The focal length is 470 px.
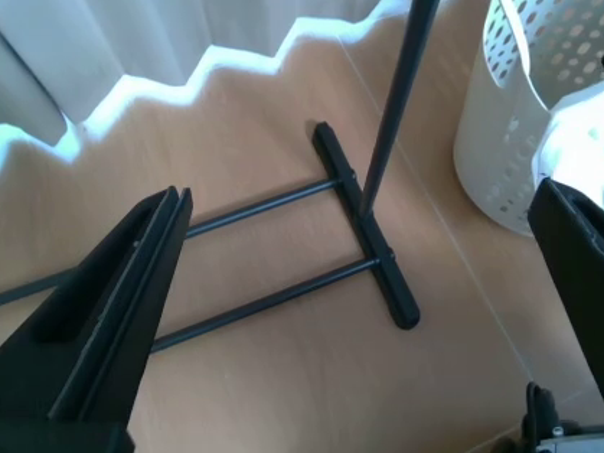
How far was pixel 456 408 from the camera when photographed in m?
0.739

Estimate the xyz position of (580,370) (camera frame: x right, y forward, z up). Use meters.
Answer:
(0.456, 0.756, -0.235)

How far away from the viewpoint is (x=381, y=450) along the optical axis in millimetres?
717

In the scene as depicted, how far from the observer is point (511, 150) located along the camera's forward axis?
650 mm

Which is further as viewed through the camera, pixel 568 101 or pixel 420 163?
pixel 420 163

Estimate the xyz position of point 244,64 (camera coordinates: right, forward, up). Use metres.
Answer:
(-0.118, 0.992, 0.339)

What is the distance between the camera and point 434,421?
0.732m

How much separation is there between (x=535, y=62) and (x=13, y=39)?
2.855ft

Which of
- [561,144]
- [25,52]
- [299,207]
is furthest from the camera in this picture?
[299,207]

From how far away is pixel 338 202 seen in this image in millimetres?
871

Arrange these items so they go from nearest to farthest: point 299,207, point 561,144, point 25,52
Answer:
point 561,144 → point 25,52 → point 299,207

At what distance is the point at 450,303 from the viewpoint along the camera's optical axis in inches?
31.54

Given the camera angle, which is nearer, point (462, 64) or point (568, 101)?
point (568, 101)

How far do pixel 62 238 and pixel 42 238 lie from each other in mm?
35

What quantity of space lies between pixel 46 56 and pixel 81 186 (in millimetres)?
231

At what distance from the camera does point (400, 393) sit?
748mm

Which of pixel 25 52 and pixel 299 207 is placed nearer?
pixel 25 52

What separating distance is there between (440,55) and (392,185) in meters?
0.344

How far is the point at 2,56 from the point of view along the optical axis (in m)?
0.708

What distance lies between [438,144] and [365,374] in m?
0.461

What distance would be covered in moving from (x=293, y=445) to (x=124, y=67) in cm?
72.3

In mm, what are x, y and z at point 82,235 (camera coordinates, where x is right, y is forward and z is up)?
(-380, 846, -16)

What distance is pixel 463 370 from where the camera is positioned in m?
0.761
